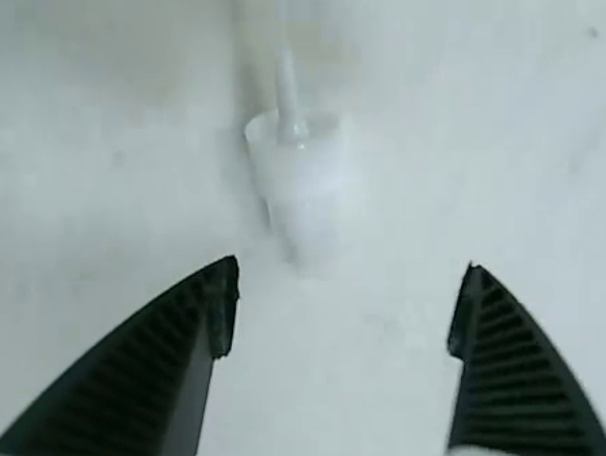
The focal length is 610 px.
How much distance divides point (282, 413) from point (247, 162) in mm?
95

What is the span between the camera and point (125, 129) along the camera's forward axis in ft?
0.556

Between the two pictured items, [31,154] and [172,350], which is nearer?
[172,350]

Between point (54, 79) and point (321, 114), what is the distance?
0.239ft

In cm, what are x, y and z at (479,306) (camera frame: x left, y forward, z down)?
(-3.3, 11.7, 1.5)

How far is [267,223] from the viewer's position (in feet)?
0.614

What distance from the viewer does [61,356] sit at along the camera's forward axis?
20.0 centimetres

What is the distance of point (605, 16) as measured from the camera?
17.1 centimetres

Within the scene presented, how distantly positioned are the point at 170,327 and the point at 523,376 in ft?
0.202

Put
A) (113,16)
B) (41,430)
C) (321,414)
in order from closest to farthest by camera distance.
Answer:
(41,430) → (113,16) → (321,414)

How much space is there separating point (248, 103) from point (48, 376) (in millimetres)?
114

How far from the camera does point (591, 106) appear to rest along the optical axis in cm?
18.1

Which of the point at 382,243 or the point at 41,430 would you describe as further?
the point at 382,243

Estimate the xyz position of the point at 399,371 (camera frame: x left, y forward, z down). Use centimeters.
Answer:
(-3.4, 21.7, 5.0)

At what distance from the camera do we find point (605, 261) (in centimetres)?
20.6

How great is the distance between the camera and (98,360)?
0.101 meters

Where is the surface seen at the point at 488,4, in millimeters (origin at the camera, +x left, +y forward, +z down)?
(-50, 166, -60)

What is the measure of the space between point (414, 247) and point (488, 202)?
0.027 metres

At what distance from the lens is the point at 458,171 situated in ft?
0.610

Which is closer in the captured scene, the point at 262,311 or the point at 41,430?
the point at 41,430

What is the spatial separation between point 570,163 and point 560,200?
0.012 m

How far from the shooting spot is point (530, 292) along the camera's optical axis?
208 millimetres

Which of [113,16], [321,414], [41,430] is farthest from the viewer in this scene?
[321,414]
